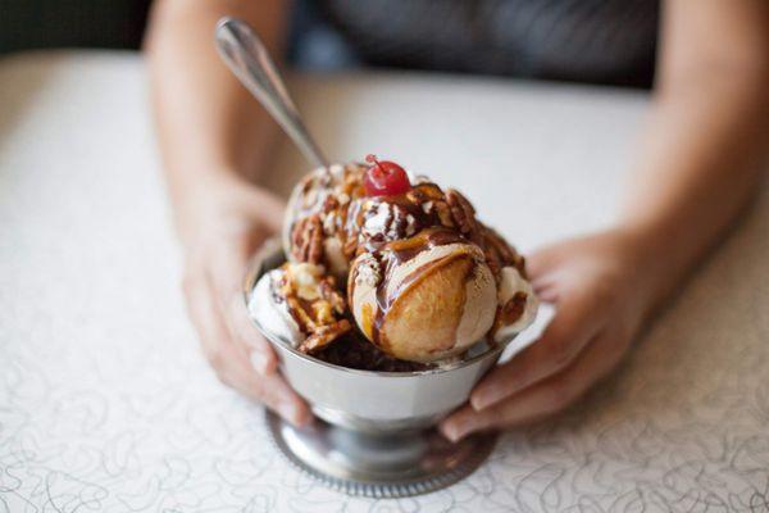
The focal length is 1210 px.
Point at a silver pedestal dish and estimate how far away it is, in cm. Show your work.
Position in the image: (376, 416)
Opposite edges: (245, 295), (476, 467)
Size in pixels = sqrt((476 - 245)^2 + (467 - 295)^2) = 288 px
Physical size: about 12.0 cm
Depth = focal length * physical size / size in pixels = 1210 * 12.0 / 288 = 50.4 cm
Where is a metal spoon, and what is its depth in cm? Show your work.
Position in the image: (264, 82)
Opposite edges: (221, 19), (322, 166)
Size in pixels = sqrt((322 - 221)^2 + (166 - 19)^2) = 178 px
Physical size: about 8.1 cm
Depth = focal length * physical size / size in pixels = 1210 * 8.1 / 178 = 55.1 cm
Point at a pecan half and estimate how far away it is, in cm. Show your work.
Position in the image: (324, 336)
Opposite edges: (299, 349), (349, 322)
Size in pixels = sqrt((349 - 299)^2 + (349 - 322)^2) = 57 px
Physical size: about 2.1 cm
Depth = focal length * physical size / size in pixels = 1210 * 2.1 / 57 = 44.6 cm
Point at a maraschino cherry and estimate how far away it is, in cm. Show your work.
Position in the image: (385, 178)
Opposite edges: (365, 172), (410, 187)
Size in pixels = sqrt((410 - 365)^2 + (187 - 172)^2) = 47 px
Physical size: about 1.8 cm
Depth = focal length * physical size / size in pixels = 1210 * 1.8 / 47 = 46.3 cm
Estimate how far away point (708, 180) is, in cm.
67.3
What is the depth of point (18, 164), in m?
0.72
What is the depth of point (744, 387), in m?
0.56
